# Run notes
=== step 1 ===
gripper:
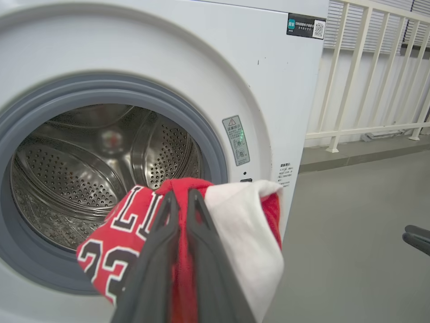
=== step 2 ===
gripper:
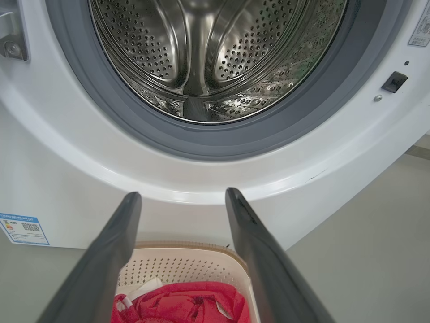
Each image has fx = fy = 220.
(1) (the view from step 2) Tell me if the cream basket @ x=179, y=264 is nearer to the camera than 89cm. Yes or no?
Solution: yes
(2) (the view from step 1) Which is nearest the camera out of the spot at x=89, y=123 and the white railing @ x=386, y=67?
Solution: the spot at x=89, y=123
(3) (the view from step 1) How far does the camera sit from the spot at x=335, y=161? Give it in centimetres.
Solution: 144.0cm
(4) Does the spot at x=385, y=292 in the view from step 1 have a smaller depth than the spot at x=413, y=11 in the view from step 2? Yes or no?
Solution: no
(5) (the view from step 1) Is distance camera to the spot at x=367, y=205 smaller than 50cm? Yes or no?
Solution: no
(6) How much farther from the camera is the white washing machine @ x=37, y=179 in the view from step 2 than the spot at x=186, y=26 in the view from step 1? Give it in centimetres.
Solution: 3.9cm
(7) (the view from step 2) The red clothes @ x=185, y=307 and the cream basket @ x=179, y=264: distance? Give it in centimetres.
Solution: 7.8cm
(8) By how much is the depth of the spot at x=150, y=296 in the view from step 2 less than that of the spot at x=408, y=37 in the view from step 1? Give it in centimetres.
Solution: 96.6cm
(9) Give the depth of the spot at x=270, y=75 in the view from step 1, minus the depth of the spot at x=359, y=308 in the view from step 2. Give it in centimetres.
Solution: -26.8cm
